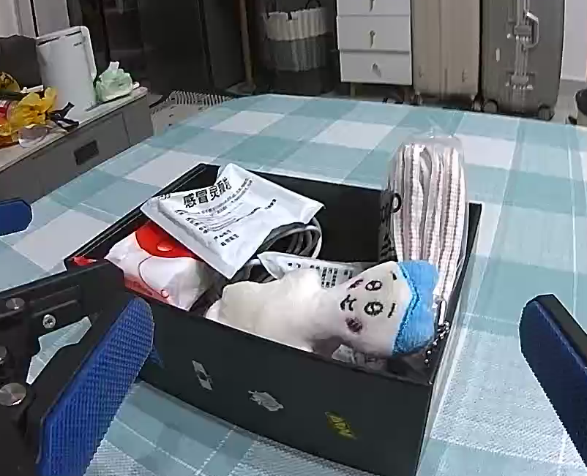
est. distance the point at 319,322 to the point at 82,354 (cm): 9.1
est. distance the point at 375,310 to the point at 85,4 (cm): 327.5
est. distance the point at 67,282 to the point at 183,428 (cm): 10.0
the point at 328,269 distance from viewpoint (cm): 21.5
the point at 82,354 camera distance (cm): 8.6
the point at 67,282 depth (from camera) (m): 0.147
